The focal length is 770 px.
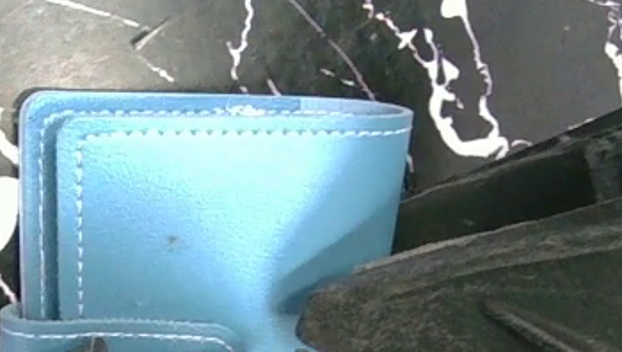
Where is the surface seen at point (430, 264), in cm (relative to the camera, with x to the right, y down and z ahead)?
(2.0, 1.6, 13.7)

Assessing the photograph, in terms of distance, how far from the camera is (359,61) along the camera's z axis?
178 mm

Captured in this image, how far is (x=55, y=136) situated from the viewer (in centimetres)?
13.2

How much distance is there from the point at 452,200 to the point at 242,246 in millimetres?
50

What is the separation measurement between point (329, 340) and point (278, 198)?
1.14 inches

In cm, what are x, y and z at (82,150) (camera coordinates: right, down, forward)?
(-4.0, -0.5, 13.2)

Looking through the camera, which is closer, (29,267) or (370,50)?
(29,267)

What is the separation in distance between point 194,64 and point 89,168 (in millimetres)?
34

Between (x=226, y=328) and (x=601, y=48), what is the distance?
0.13 metres

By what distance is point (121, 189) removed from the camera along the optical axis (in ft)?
0.45

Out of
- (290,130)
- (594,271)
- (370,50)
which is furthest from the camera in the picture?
(370,50)

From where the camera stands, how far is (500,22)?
19.9 centimetres

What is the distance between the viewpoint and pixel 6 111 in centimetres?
13.5

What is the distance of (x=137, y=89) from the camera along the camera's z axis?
149 mm

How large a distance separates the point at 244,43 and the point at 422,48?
47 mm

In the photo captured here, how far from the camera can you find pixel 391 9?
7.08 inches

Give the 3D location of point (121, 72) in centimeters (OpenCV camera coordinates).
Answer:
(-3.6, -2.0, 14.7)

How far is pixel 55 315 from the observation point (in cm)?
13.9

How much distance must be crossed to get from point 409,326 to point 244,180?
41 millimetres

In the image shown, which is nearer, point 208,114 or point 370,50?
point 208,114

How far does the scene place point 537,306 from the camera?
132 millimetres

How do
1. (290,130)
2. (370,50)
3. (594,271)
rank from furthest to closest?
(370,50) → (290,130) → (594,271)

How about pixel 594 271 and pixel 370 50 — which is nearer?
pixel 594 271
